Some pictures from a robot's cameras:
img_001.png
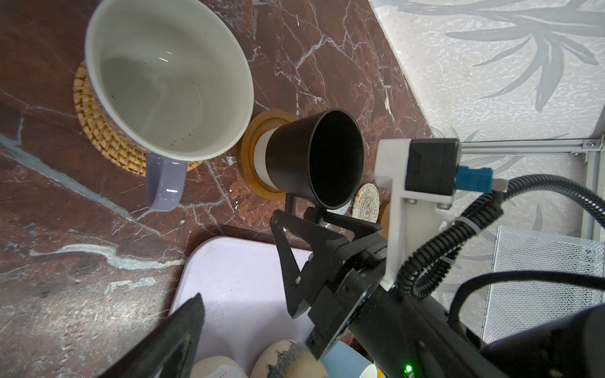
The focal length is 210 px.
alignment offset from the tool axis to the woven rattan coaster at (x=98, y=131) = 6.1 inches left and 2.0 inches up.
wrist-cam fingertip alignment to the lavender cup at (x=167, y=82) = 4.5 inches left and 3.2 inches up.
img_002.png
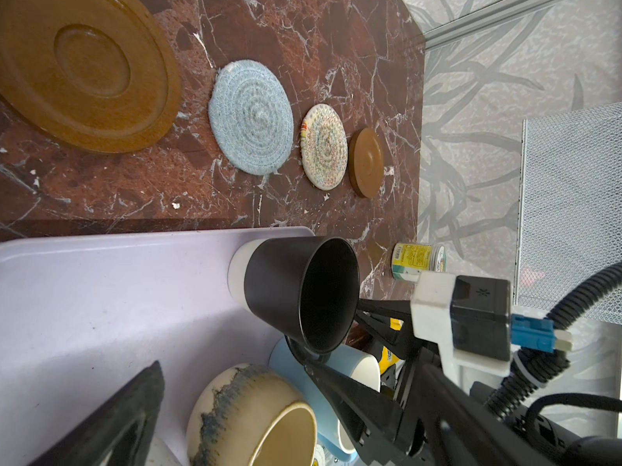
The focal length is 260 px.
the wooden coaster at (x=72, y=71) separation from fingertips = 8.2 inches.
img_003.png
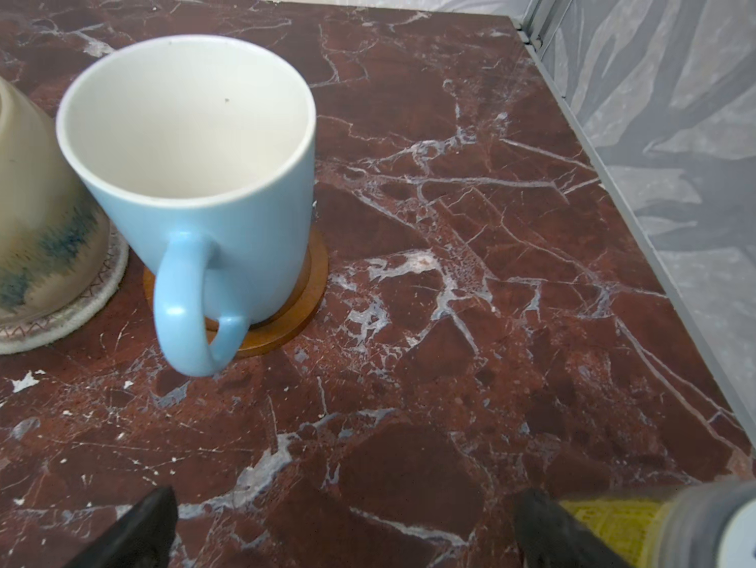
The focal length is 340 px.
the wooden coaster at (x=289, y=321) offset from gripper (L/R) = 1.1 inches left.
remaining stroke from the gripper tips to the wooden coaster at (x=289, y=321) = 4.4 inches.
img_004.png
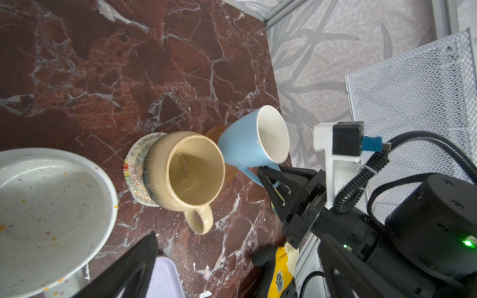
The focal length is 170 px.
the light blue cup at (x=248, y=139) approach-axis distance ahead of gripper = 6.1 inches.
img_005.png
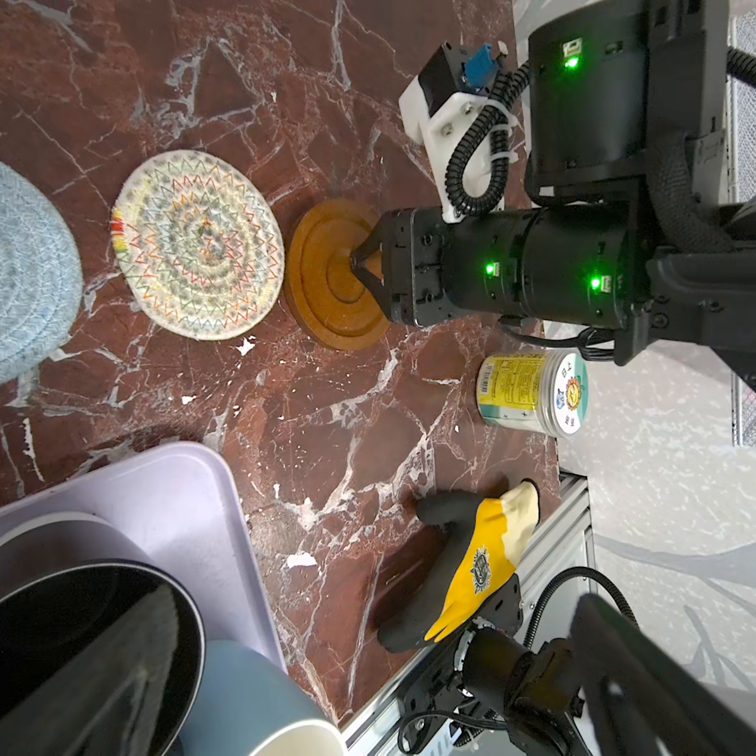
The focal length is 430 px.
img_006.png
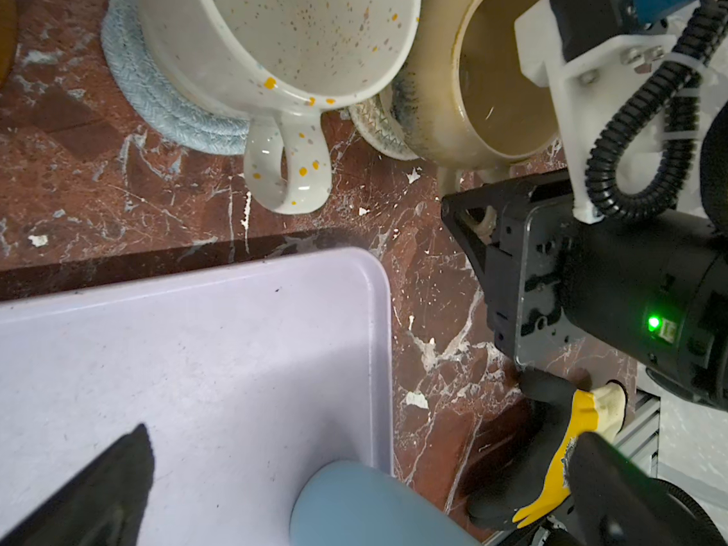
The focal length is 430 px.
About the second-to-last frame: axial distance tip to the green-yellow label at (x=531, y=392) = 11.8 inches.
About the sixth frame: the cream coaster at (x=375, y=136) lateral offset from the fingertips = 0.5 inches right.
